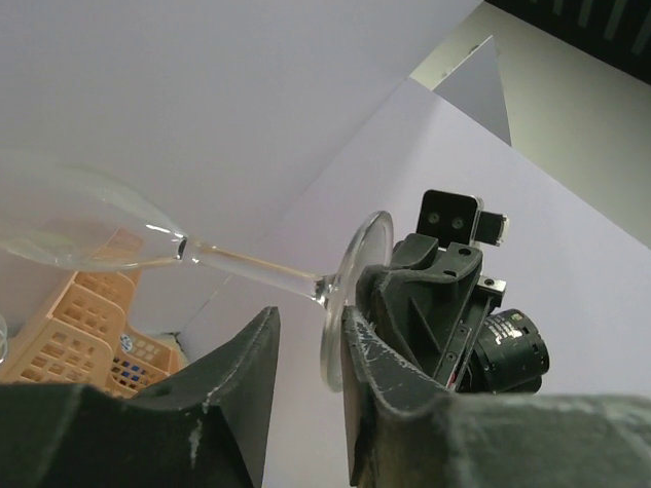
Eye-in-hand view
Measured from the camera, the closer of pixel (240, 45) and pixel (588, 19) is pixel (240, 45).
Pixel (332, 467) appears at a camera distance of 85 centimetres.
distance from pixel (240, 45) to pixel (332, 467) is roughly 85 centimetres
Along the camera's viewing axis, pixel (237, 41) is 66 centimetres out.
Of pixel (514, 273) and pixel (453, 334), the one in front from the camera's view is pixel (453, 334).
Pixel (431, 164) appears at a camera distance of 93 centimetres.
